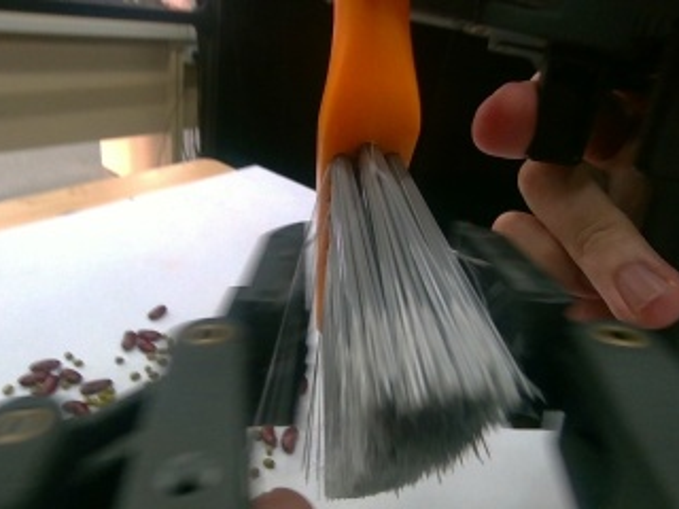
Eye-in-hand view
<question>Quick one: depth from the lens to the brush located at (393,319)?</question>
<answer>Around 0.073 m</answer>
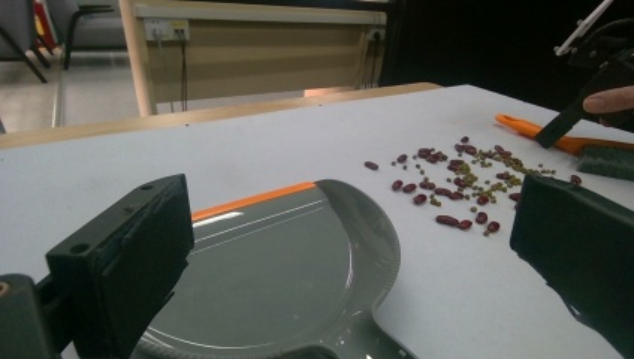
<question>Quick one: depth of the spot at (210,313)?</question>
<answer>Around 0.172 m</answer>
